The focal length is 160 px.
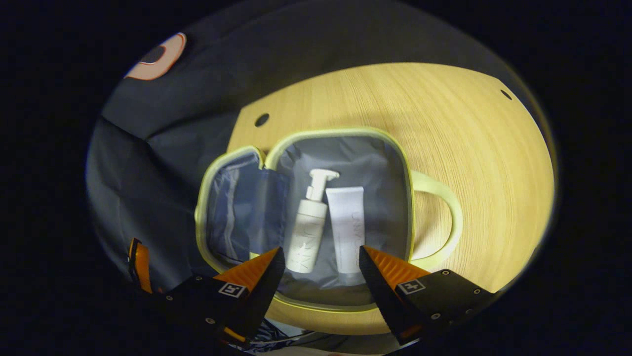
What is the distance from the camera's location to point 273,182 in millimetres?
268

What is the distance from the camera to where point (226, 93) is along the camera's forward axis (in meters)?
0.35

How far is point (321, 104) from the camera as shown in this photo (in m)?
0.36

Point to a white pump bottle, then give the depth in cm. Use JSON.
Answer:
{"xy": [308, 230], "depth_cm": 25.0}

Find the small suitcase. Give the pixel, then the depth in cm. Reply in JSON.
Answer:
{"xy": [340, 139], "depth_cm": 24.5}

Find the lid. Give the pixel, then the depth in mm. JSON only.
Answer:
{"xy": [232, 207], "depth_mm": 321}

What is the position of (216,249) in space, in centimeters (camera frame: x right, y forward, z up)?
(-25.4, 30.6, -18.9)

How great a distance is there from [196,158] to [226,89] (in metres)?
0.40

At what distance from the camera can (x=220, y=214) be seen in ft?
1.08

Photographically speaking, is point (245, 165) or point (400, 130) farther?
point (245, 165)

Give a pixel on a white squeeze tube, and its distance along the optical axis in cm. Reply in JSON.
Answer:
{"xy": [345, 230], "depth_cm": 24.9}

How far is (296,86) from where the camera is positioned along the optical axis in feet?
1.35

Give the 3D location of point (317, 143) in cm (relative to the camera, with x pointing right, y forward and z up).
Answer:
(0.0, 26.9, 7.9)

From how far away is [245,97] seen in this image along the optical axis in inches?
16.06

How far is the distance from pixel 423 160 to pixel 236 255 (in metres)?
0.45

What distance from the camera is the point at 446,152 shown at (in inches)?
8.81

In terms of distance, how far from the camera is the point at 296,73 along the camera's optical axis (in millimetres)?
351

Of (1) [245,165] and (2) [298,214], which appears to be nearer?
(2) [298,214]

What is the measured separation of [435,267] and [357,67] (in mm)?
591

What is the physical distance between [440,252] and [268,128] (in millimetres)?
517

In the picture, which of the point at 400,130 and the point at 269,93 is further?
the point at 269,93
